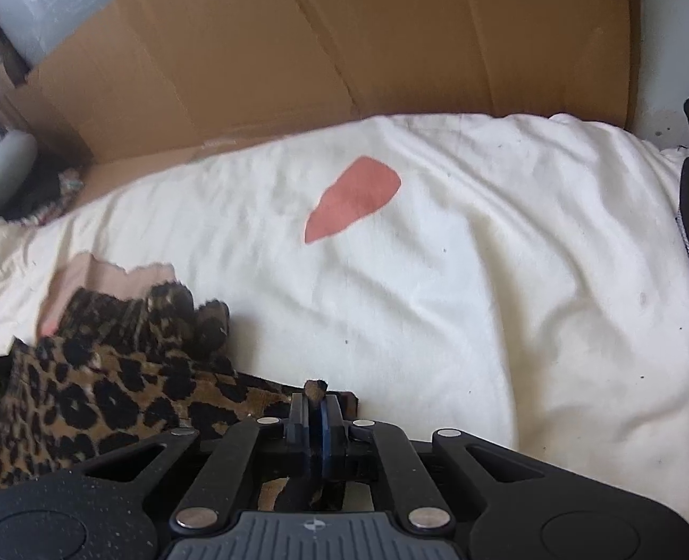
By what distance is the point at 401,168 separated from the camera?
0.255m

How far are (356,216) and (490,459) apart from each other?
18.8 cm

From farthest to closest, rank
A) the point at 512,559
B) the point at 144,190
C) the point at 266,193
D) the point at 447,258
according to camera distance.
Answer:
1. the point at 144,190
2. the point at 266,193
3. the point at 447,258
4. the point at 512,559

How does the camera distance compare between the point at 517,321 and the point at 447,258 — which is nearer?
the point at 517,321

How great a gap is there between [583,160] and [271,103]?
28.5 cm

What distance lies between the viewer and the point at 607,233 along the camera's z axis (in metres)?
0.167

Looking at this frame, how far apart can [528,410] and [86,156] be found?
0.742m

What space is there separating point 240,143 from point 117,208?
6.01 inches

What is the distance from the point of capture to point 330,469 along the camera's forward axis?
3.57 inches

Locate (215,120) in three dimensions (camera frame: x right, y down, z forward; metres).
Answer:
(-0.143, -0.184, 0.407)

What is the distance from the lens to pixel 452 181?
228 mm

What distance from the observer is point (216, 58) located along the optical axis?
1.067 ft

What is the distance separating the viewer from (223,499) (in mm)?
58

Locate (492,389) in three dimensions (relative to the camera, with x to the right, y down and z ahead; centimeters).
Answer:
(5.8, 4.1, 14.2)

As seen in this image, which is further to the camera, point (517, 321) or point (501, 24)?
point (501, 24)

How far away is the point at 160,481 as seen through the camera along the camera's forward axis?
62 millimetres

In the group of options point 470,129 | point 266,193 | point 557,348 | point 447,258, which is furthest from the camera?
point 266,193

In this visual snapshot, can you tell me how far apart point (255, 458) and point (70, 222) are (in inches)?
18.03

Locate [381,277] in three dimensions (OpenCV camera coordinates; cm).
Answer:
(2.0, -0.2, 21.1)

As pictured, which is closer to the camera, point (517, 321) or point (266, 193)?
point (517, 321)

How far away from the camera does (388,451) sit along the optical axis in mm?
80

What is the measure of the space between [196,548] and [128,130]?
581mm

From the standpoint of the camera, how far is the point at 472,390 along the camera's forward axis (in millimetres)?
153
